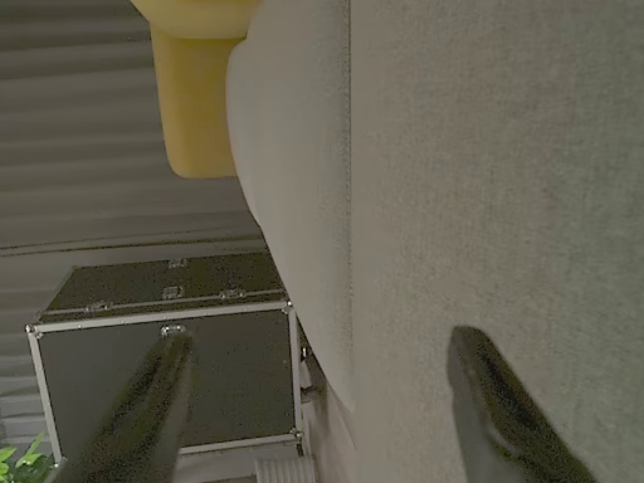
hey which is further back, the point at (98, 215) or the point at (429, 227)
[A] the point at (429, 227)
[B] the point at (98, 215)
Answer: [B]
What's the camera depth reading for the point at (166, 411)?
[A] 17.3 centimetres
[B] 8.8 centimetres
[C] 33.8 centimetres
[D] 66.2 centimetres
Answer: [B]
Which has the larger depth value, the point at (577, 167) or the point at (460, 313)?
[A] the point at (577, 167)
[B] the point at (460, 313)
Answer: [B]
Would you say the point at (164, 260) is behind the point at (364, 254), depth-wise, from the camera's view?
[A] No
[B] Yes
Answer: [B]
